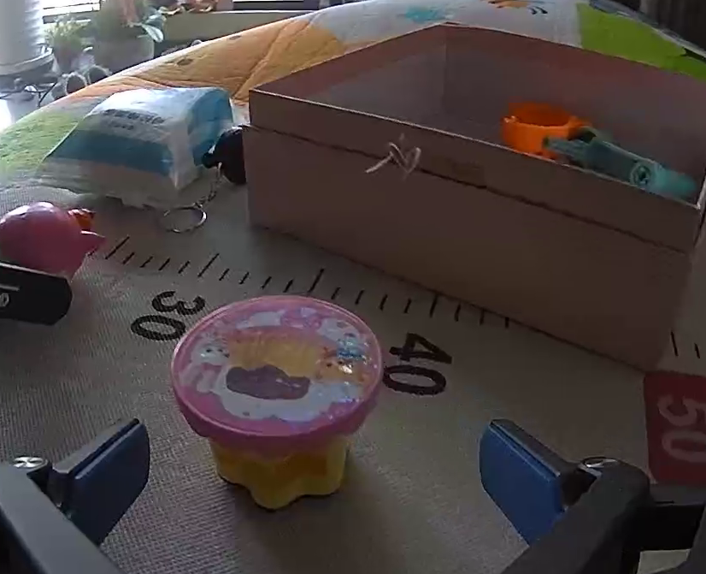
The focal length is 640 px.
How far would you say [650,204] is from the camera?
19.2cm

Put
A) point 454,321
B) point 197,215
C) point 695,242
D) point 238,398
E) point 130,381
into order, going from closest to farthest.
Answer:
point 238,398 < point 695,242 < point 130,381 < point 454,321 < point 197,215

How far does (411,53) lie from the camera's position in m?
0.376

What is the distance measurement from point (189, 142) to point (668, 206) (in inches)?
9.55

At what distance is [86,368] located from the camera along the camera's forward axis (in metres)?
0.224

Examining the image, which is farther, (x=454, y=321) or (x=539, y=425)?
(x=454, y=321)

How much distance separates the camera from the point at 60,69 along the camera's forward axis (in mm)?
2451

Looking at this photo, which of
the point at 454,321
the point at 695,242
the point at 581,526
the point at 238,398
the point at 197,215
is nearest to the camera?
the point at 581,526

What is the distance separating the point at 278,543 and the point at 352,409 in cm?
5.1

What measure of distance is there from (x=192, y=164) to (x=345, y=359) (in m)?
0.208

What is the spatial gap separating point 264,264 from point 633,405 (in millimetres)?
166

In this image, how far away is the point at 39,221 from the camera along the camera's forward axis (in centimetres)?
24.7

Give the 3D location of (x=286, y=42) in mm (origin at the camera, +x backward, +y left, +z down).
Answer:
(-539, 57, -218)

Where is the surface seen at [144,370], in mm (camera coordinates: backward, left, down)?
(-225, 76, 31)

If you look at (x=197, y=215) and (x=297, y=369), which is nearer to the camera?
(x=297, y=369)

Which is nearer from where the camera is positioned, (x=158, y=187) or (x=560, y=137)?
(x=158, y=187)

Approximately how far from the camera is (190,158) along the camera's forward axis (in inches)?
12.85

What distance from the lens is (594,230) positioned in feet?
0.681

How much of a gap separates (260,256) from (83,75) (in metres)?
2.321

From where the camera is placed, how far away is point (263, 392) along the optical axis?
152 millimetres

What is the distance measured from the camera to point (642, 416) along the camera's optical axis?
20.5 cm

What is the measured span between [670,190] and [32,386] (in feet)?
1.053

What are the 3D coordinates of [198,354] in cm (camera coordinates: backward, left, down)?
(-15.7, 3.9, 1.7)
